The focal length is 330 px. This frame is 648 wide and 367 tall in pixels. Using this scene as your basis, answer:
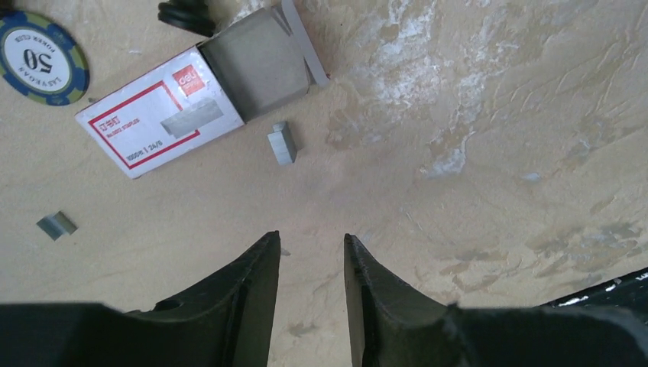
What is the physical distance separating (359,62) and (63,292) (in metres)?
0.248

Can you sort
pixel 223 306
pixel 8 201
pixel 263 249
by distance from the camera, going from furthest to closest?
1. pixel 8 201
2. pixel 263 249
3. pixel 223 306

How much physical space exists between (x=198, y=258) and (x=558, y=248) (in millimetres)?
226

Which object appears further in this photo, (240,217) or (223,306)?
(240,217)

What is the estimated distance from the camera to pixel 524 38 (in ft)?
0.463

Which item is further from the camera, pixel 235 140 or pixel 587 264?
pixel 587 264

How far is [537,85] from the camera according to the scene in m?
0.151

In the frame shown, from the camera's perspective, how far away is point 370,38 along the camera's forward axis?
0.141 meters

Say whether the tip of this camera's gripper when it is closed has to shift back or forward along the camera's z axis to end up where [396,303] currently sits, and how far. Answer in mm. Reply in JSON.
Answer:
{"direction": "back", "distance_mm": 74}

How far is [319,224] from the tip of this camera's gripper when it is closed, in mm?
45

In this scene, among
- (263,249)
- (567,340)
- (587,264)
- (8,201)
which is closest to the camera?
(567,340)

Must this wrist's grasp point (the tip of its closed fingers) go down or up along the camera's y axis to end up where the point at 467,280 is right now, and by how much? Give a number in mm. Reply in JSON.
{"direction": "down", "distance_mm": 38}

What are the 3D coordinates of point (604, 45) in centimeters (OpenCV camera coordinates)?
(12.1, -6.2, 14.2)

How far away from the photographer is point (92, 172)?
0.576ft

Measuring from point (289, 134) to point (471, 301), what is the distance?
6.78 inches

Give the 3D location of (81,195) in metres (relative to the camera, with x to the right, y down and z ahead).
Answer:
(-0.140, 0.005, 0.183)

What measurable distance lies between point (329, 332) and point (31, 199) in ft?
0.680

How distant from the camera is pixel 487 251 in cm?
20.4

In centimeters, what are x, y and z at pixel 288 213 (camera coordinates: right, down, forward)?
(-2.3, 1.6, 18.9)

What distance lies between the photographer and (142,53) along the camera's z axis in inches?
5.69

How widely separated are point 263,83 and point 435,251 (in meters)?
0.141

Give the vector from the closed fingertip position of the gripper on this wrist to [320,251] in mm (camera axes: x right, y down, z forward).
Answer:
(3, 16, 56)

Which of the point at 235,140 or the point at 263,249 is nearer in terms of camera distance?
the point at 263,249

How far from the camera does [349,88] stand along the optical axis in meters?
0.152

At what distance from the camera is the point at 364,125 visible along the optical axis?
6.36 inches

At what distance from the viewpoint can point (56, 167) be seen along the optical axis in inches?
6.86
